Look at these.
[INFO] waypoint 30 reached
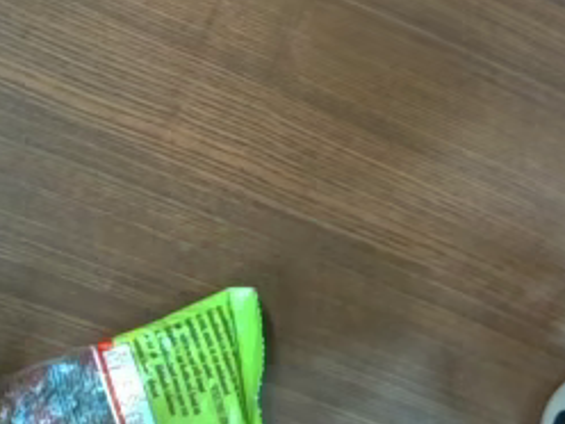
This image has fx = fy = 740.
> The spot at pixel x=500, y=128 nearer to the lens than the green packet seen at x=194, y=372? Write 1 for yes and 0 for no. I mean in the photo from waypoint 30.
0
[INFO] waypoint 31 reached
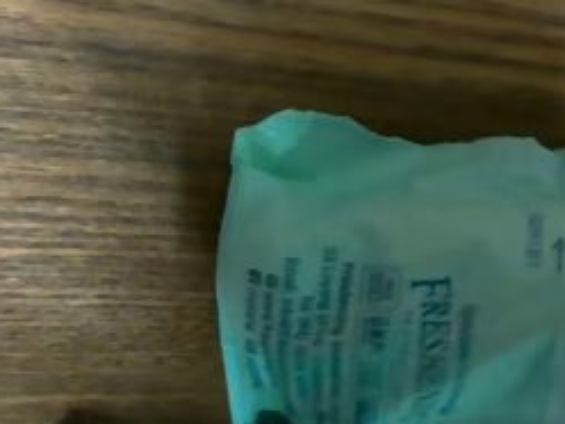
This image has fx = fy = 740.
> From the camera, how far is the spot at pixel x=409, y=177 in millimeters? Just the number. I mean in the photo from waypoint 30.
379
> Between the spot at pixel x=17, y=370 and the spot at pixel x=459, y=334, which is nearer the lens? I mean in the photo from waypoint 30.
spot at pixel x=17, y=370
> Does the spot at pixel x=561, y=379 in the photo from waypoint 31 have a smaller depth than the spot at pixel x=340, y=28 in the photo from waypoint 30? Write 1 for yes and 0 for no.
1
